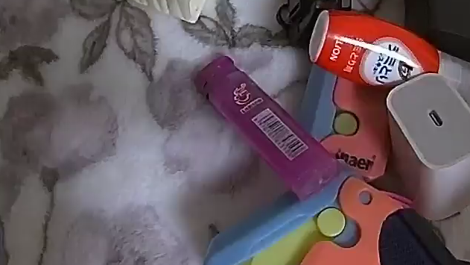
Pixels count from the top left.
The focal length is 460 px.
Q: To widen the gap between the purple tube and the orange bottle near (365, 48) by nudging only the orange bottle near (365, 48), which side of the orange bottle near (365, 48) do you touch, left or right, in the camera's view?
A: Left
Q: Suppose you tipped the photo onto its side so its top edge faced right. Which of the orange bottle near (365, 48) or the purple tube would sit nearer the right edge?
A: The orange bottle
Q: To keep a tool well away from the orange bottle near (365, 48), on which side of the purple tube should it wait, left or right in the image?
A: Left
